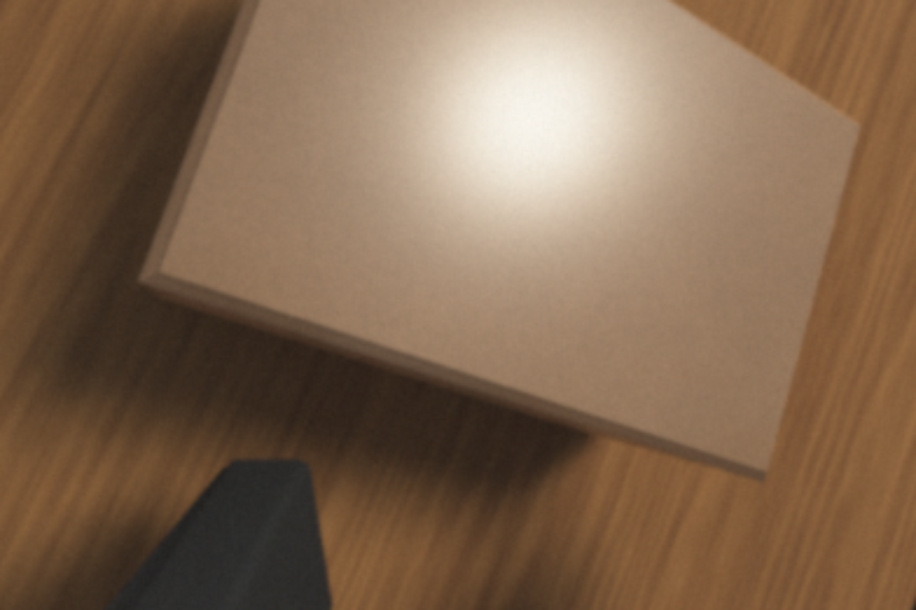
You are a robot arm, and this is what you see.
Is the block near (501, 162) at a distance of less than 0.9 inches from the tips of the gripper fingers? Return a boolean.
false
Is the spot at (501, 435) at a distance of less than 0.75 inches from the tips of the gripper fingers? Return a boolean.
false
